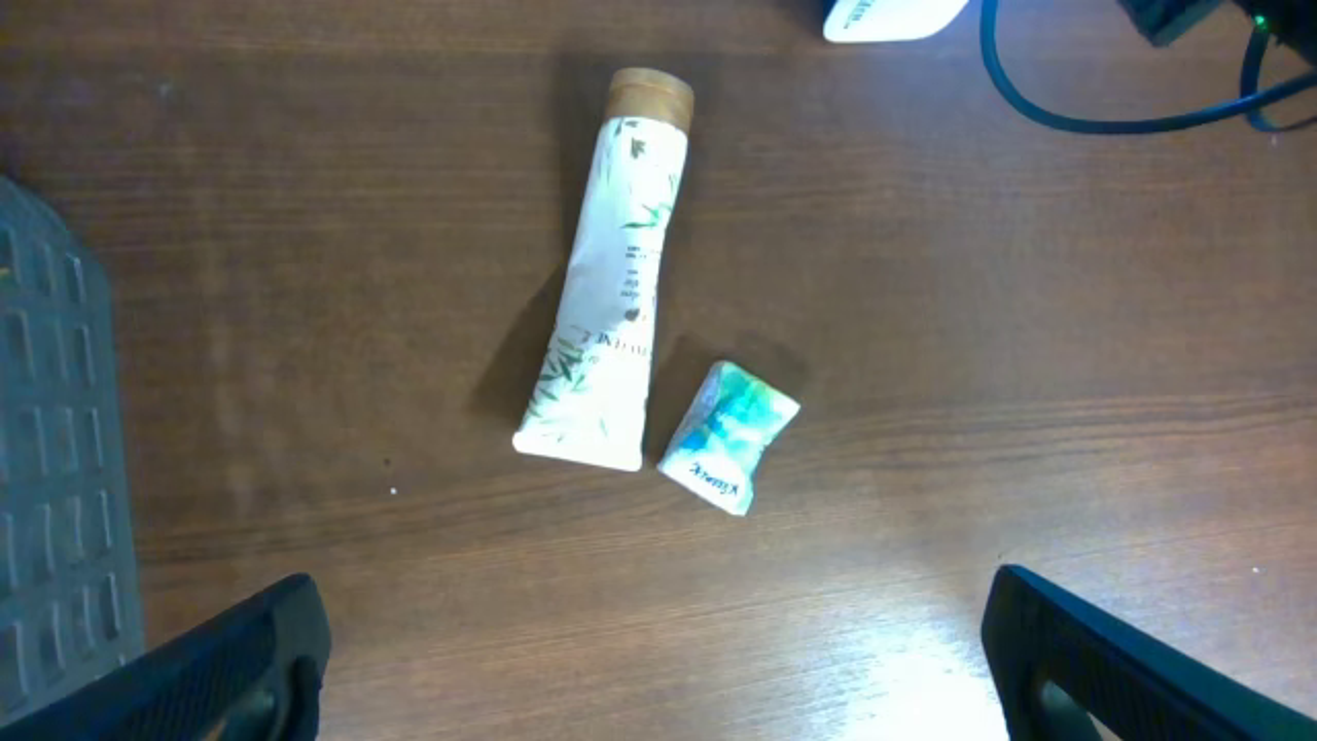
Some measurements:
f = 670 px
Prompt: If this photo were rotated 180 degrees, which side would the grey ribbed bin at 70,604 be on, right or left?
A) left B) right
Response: B) right

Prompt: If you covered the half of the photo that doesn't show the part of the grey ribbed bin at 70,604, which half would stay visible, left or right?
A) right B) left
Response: B) left

